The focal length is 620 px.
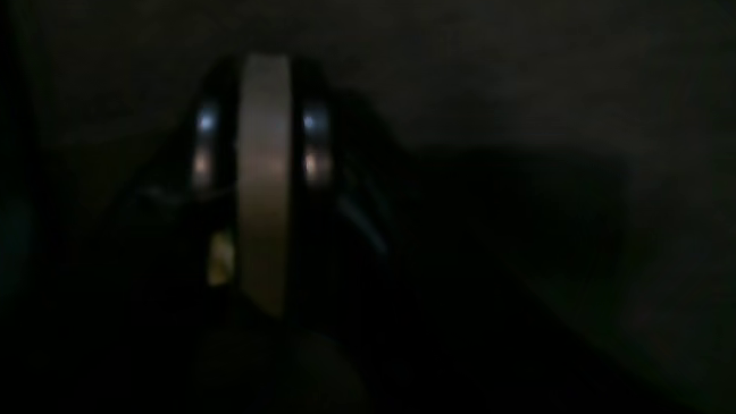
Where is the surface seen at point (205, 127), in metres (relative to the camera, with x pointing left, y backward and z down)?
(0.023, -0.083, -0.011)

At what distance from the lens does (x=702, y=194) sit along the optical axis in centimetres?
13.1

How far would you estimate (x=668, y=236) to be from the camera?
134 millimetres

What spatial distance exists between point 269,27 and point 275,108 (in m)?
0.053

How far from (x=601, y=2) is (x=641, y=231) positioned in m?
0.046

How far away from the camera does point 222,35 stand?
0.446 feet

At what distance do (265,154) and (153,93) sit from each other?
2.77 inches

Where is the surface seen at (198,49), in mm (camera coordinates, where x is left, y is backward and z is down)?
(39, -137, -36)

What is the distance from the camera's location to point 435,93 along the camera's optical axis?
5.23 inches

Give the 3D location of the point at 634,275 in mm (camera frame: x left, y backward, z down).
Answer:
(-53, -137, 13)

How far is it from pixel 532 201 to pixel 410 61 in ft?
0.126

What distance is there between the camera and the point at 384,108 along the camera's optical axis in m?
0.135

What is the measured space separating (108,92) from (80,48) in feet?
0.043

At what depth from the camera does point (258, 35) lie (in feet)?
0.442

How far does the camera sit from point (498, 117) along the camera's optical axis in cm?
13.3

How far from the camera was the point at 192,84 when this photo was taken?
0.140 m

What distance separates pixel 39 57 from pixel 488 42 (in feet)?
0.352

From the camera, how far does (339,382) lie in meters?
0.144
